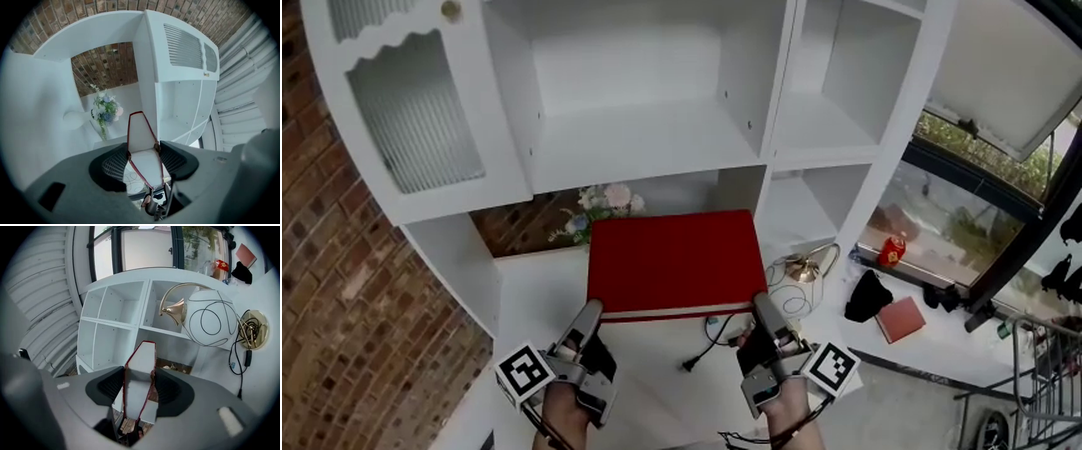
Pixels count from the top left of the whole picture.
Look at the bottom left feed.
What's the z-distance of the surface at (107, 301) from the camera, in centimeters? 45.1cm
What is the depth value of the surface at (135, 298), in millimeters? 548mm
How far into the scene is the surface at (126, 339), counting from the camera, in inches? 24.3in
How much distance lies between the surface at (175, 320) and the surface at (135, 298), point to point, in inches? 20.7in
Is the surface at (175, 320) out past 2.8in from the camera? yes
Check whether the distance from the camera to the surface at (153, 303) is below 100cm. yes
